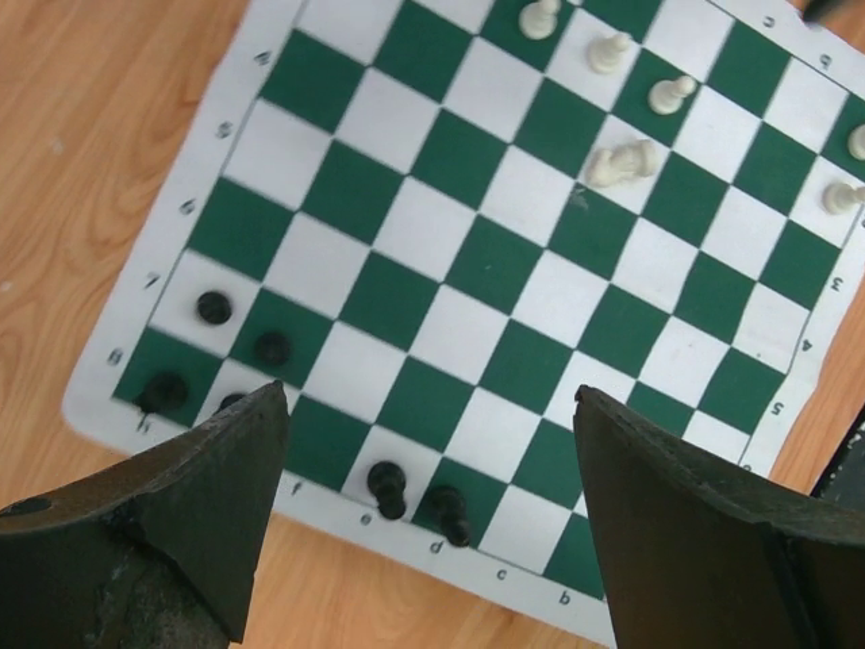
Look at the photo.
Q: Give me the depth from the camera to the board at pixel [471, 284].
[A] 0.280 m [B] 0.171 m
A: A
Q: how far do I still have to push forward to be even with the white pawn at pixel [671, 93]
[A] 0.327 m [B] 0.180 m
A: B
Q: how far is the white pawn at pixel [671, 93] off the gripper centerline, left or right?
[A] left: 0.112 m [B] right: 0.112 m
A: B
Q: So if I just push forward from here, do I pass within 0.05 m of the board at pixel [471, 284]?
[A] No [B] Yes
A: A
